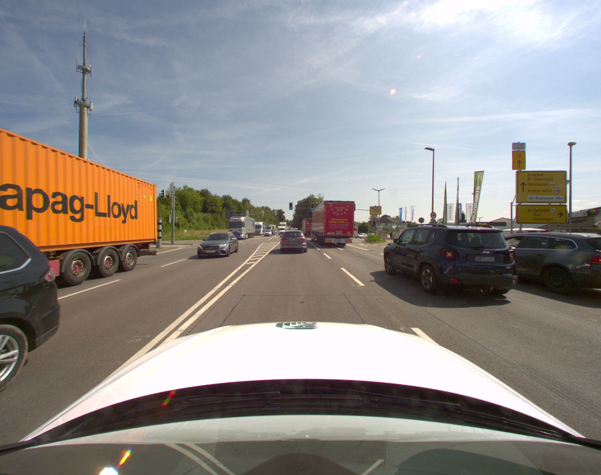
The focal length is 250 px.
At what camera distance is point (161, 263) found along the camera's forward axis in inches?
491

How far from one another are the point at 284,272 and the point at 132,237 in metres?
6.94

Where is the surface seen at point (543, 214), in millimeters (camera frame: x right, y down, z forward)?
(11145, -1068, 11881)

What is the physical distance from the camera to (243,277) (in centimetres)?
818

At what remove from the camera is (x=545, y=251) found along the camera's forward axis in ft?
21.8

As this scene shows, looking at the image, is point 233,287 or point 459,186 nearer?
point 233,287

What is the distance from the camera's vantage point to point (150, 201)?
12045mm

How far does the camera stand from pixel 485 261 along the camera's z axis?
5.24 meters

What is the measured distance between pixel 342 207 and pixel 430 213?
7939 mm

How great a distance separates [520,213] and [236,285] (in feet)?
43.1

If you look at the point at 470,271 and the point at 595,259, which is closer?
the point at 470,271

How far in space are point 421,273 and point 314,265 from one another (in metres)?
4.71

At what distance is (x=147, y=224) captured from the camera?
11820mm

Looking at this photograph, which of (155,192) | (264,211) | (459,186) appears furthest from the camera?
(264,211)

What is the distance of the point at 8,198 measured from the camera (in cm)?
562

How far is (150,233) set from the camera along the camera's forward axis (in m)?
12.0

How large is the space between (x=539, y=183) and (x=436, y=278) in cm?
1054

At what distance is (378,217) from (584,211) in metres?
23.0

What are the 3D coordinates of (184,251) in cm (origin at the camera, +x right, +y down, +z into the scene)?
(-935, 111, 1989)

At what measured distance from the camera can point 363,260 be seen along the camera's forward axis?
41.1ft

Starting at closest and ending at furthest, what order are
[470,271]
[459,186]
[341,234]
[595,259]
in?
1. [470,271]
2. [595,259]
3. [341,234]
4. [459,186]

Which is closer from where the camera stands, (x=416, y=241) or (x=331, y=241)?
(x=416, y=241)

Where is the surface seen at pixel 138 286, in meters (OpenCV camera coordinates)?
(-4.80, 1.43, 7.32)
